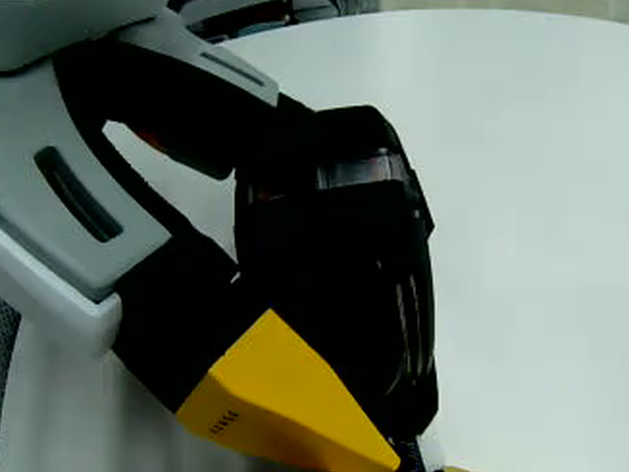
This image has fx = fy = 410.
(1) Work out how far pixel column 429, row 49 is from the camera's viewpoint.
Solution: 0.306 m
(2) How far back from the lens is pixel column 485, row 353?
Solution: 0.140 m
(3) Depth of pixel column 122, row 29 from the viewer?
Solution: 0.125 m
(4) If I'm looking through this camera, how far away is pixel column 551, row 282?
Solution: 0.153 m
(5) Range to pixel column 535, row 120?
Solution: 0.225 m
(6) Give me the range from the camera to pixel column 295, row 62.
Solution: 0.325 m
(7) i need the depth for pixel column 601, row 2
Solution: 2.311 m
